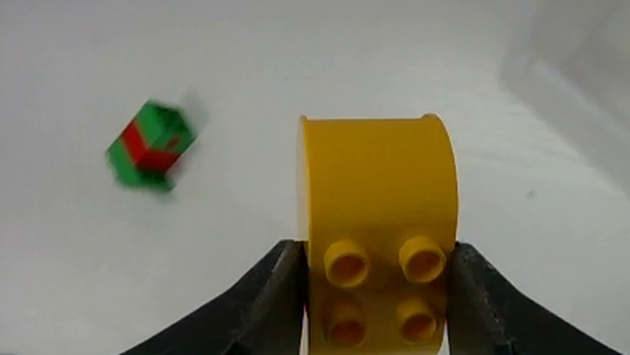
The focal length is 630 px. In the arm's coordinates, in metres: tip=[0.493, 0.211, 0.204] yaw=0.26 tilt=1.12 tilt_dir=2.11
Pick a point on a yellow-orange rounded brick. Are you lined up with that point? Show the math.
Yellow-orange rounded brick: at (377, 186)
Spot straight below the gripper: (374, 255)
Gap right in the picture ≈ 0.012 m
Gap up in the picture ≈ 0.012 m
Picture right, in the arm's axes = (cos(yaw), sin(yaw)) = (cos(0.26), sin(0.26)) = (0.966, 0.257)
Picture up, in the arm's axes = (-sin(yaw), cos(yaw)) = (-0.257, 0.966)
Move = gap right · picture right + gap up · picture up = 0.012 · (0.966, 0.257) + 0.012 · (-0.257, 0.966) = (0.009, 0.015) m
Target = tip + move = (0.493, 0.211) + (0.009, 0.015) = (0.502, 0.226) m
Distance to move = √(0.009² + 0.015²) = 0.017 m
Lined up (within 0.02 m)? 0.017 < 0.02, so yes
